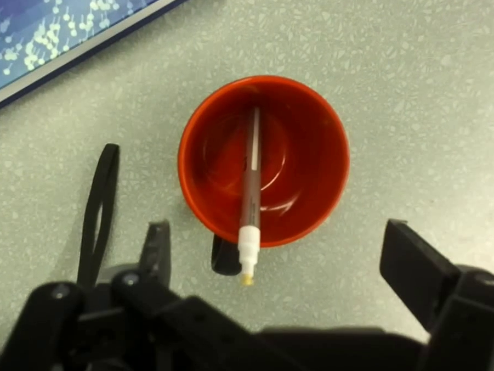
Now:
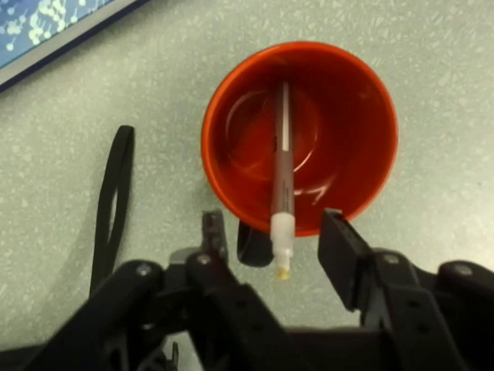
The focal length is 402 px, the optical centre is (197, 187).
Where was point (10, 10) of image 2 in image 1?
[7, 39]
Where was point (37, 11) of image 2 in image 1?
[32, 40]
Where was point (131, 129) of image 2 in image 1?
[117, 147]
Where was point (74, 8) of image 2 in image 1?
[66, 38]
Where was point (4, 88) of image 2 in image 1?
out of view
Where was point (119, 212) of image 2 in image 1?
[104, 224]
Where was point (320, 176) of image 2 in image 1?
[287, 194]
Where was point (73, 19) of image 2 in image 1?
[65, 48]
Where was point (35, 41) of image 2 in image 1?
[30, 67]
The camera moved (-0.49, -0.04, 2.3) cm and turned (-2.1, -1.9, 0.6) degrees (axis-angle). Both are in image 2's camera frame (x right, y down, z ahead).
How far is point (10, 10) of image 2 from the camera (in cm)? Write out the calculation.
In image 1: (7, 39)
Lens distortion: small
Corrected for the turn = (7, 39) rotated by (2.1, 1.9, -0.6) degrees = (19, 26)
Disparity in y = 26 - 10 = 16 px
Pixels from centre = 26 - 187 = -161 px
Depth = (focal length * move down - pixels from centre * move ahead) / disparity = (402 * (-0.04) - (-161) * 2.3) / 16 = (-16.08 - (-370.3)) / 16 = 354.22 / 16 = 22.1 cm
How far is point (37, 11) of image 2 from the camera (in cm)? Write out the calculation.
In image 1: (32, 40)
Lens distortion: small
Corrected for the turn = (32, 40) rotated by (2.1, 1.9, -0.6) degrees = (44, 27)
Disparity in y = 27 - 11 = 16 px
Pixels from centre = 27 - 187 = -160 px
Depth = (focal length * move down - pixels from centre * move ahead) / disparity = (402 * (-0.04) - (-160) * 2.3) / 16 = (-16.08 - (-368)) / 16 = 351.92 / 16 = 22.0 cm
